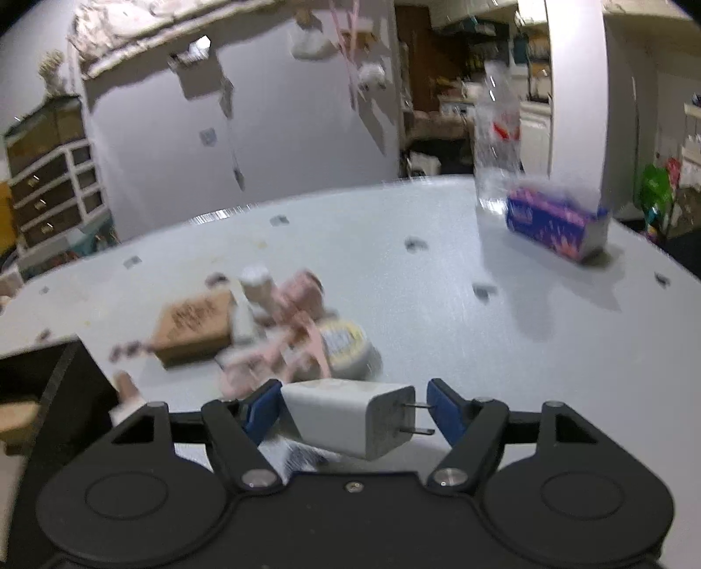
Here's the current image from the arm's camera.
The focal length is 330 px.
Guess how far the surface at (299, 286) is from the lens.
Maybe 24.6 centimeters.
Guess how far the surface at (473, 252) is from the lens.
Maybe 34.5 centimeters.
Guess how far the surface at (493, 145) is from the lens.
Maybe 39.5 centimeters.
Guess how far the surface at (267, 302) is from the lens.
Maybe 27.7 centimeters.
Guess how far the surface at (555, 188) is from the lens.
Maybe 32.5 centimeters.
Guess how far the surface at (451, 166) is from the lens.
Maybe 104.4 centimeters.
